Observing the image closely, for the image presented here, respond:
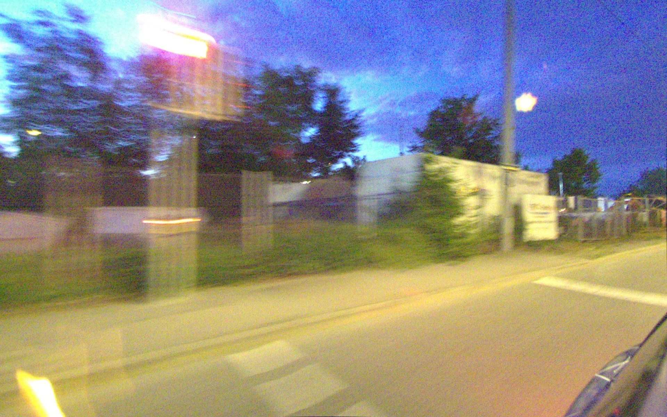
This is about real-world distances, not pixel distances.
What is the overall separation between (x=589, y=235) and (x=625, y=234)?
13.7 feet

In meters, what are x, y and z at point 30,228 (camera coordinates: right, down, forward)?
(-9.35, 0.71, 10.80)

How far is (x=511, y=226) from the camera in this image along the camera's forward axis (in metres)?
11.2

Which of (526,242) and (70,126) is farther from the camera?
(70,126)

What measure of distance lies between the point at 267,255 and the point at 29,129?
1185 cm

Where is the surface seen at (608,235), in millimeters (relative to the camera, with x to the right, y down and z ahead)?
(12489, 1341, 15393)

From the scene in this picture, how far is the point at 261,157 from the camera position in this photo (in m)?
15.2

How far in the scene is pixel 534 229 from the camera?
11.9 metres

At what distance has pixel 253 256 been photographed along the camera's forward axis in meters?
6.17

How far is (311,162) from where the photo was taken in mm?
21396

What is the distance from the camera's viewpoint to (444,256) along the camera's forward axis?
828cm

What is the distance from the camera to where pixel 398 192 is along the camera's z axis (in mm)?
9820

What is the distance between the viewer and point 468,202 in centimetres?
1032

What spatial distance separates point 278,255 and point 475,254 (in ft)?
16.9

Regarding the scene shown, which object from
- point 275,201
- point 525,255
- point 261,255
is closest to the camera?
point 261,255

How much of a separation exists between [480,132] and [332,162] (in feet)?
52.8

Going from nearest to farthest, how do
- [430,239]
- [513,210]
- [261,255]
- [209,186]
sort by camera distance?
[261,255] < [430,239] < [513,210] < [209,186]

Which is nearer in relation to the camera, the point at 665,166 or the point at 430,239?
the point at 430,239

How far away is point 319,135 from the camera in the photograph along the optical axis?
20188 millimetres

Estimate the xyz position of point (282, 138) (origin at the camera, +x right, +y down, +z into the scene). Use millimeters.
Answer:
(-2097, -2884, 15639)

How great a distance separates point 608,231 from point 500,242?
28.7 feet

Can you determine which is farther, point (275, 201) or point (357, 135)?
point (357, 135)

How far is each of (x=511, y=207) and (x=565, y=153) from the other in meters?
41.4
